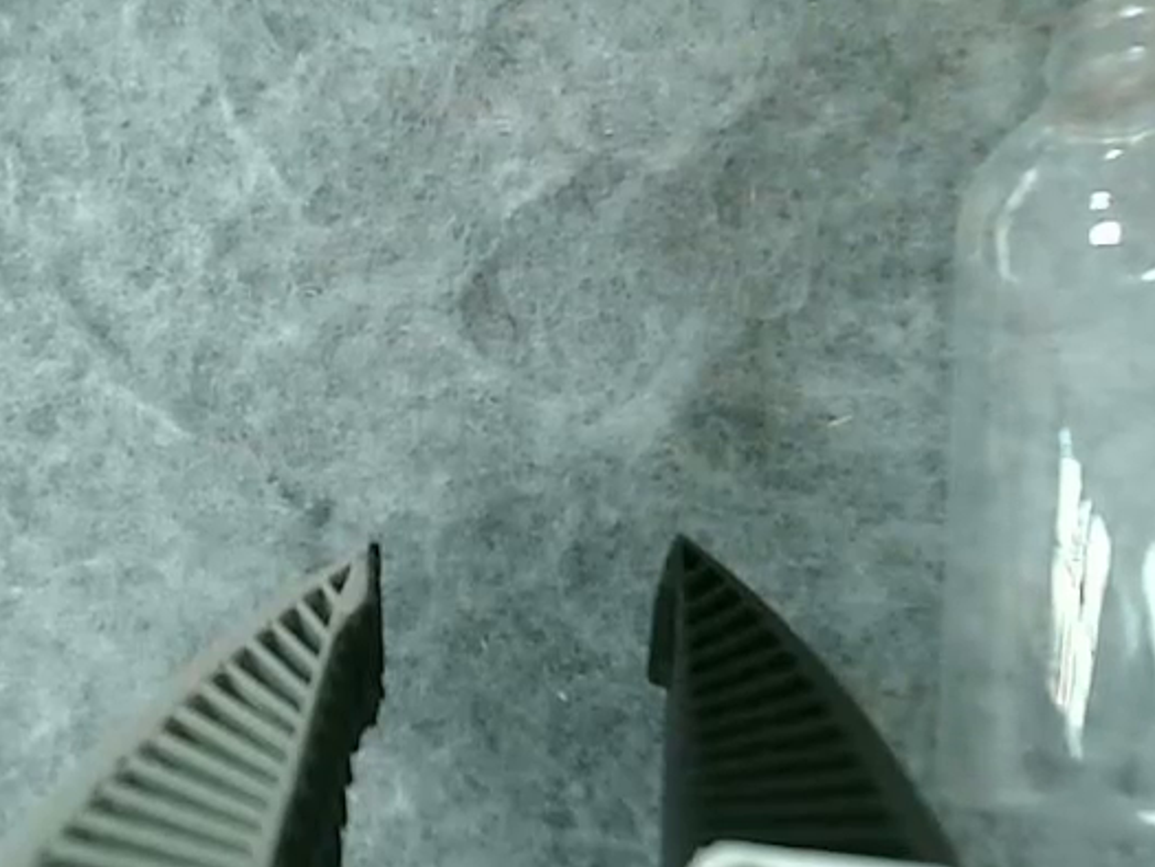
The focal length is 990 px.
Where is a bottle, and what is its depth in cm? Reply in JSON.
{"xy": [1070, 577], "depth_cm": 13.2}
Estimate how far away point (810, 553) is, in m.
0.140
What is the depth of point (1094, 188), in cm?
14.6
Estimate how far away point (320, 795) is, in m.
0.099
